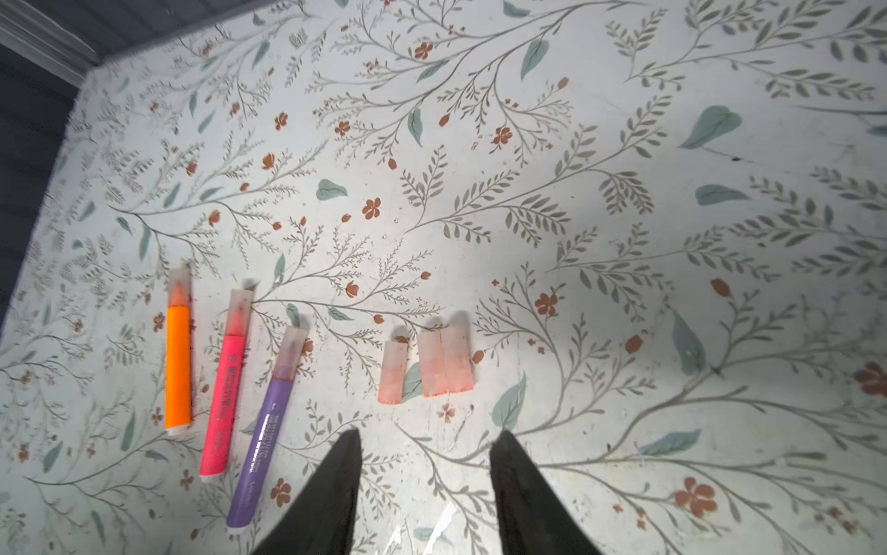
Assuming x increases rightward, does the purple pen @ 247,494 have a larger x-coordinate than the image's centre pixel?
no
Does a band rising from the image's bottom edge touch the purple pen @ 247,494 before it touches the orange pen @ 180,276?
yes
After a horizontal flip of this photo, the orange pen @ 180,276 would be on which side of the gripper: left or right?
right
